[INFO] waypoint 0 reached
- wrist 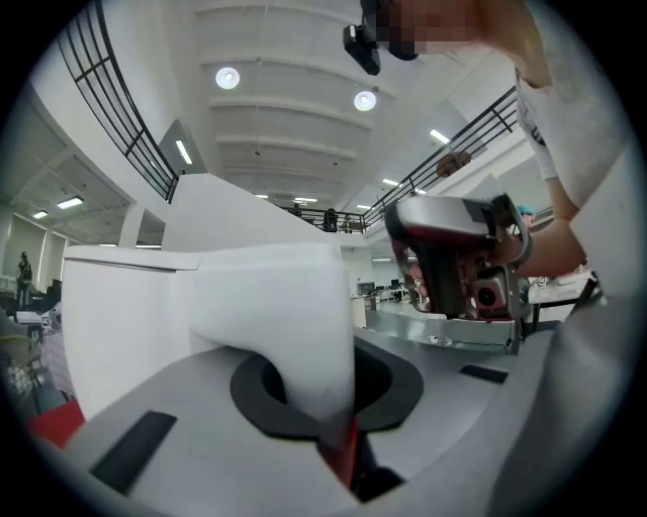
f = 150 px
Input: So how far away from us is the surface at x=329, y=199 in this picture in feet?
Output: approximately 22.8 feet
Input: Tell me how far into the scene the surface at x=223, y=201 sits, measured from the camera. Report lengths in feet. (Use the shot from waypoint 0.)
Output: approximately 9.0 feet
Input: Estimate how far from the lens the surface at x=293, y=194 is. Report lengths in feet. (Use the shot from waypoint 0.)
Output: approximately 21.4 feet
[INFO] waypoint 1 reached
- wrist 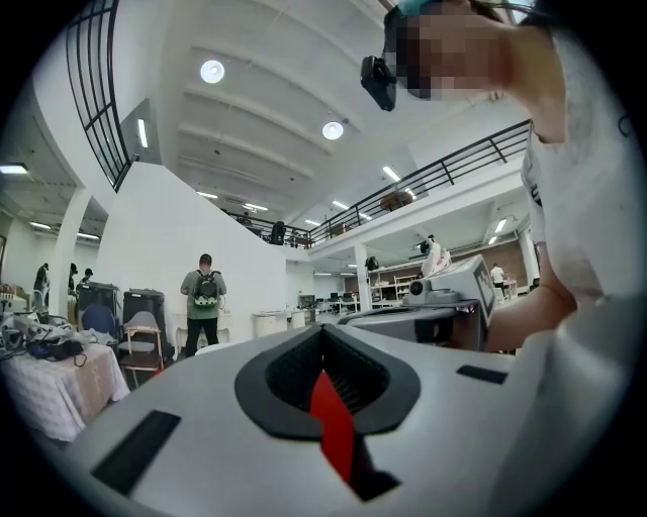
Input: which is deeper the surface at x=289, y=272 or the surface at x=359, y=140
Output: the surface at x=289, y=272
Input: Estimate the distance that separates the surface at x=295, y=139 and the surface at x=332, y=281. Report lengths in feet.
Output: approximately 20.7 feet
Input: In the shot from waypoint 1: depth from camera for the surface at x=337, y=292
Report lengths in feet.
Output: approximately 25.5 feet
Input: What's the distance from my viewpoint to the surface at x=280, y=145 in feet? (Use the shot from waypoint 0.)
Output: approximately 14.0 feet
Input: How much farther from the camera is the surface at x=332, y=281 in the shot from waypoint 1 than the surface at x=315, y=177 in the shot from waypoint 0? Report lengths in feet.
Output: 6.8 feet
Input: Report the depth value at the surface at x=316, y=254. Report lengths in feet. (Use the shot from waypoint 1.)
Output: approximately 17.8 feet
